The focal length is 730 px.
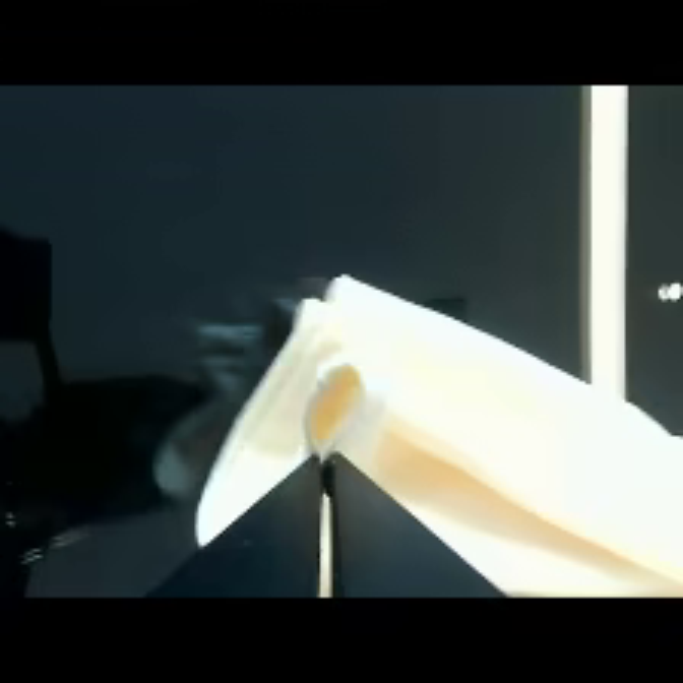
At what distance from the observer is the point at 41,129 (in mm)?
193

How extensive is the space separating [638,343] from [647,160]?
0.218 ft

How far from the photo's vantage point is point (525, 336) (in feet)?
0.82

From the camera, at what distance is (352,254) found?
0.23 m

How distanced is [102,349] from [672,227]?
0.21 m

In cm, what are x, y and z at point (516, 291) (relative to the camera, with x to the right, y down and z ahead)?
(6.7, -2.1, 24.9)

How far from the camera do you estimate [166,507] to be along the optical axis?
0.21 metres

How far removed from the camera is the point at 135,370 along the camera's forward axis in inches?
8.10

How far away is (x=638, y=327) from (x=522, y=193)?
2.73 inches

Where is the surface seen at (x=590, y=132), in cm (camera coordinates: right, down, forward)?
(9.5, -7.7, 25.6)

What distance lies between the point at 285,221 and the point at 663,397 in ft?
0.53

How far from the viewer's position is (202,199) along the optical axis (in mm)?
209

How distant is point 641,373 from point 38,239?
8.37 inches

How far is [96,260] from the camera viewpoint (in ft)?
0.66

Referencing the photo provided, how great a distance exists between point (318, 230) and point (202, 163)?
0.04m

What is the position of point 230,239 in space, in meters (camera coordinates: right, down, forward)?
(-0.026, -0.033, 0.213)

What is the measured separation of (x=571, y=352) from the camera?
259mm

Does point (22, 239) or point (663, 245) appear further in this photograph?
point (663, 245)

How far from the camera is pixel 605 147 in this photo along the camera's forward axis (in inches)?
10.18
